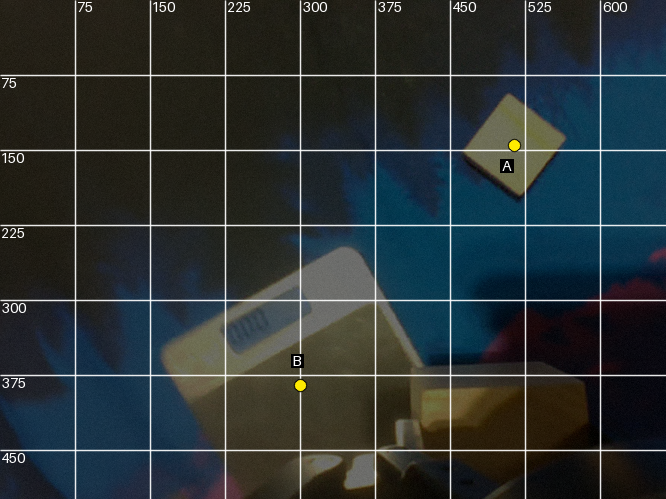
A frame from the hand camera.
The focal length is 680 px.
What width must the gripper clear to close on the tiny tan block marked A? About 3 centimetres.
